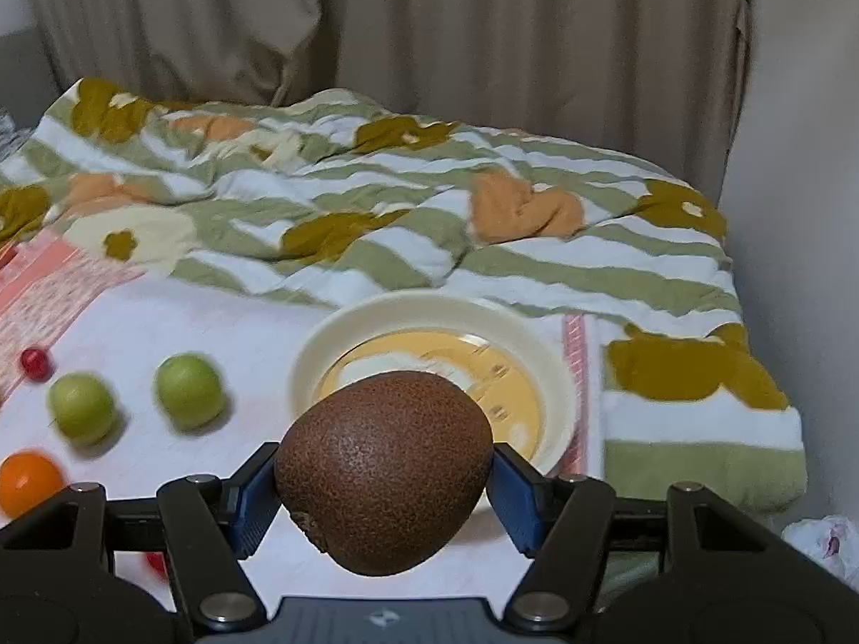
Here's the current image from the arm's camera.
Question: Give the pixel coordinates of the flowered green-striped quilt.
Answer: (x=375, y=209)

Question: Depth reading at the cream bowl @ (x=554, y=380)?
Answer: 367 millimetres

